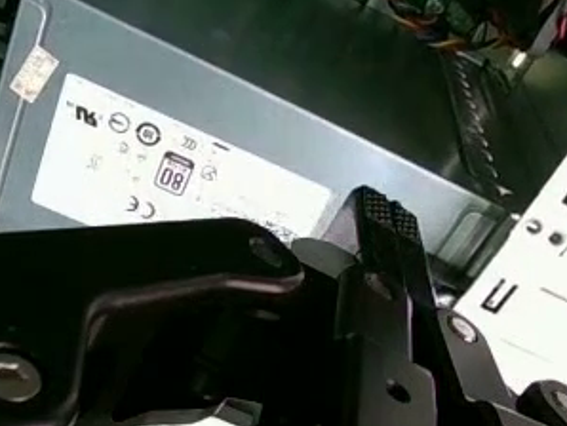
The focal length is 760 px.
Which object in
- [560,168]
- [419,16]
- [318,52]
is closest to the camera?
[560,168]

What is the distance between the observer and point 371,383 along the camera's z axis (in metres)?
0.09

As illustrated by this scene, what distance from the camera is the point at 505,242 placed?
19.8 cm

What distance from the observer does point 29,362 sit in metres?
0.07

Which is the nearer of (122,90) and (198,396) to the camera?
(198,396)

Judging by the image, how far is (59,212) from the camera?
225 millimetres

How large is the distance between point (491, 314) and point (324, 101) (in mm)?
76

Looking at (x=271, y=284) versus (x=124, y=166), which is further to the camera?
(x=124, y=166)

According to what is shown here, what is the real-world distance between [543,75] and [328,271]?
17.8 centimetres

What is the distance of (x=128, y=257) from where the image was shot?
99mm

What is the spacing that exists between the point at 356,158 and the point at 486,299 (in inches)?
2.10

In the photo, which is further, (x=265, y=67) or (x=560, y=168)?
(x=265, y=67)

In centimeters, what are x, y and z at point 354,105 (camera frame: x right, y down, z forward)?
(2.1, -3.1, 22.2)

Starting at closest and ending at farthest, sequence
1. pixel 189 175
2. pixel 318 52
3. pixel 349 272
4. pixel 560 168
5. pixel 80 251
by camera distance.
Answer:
pixel 80 251
pixel 349 272
pixel 560 168
pixel 189 175
pixel 318 52

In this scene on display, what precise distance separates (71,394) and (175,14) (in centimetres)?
16.2

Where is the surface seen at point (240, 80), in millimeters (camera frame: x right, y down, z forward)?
(-11, -34, 201)

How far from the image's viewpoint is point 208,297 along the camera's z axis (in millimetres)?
102

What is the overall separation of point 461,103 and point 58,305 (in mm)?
214

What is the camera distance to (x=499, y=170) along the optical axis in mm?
233

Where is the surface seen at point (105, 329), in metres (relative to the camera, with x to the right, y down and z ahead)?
(-0.021, 0.014, 0.090)

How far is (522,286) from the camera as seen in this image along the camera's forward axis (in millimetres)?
204

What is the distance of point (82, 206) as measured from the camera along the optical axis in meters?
0.22
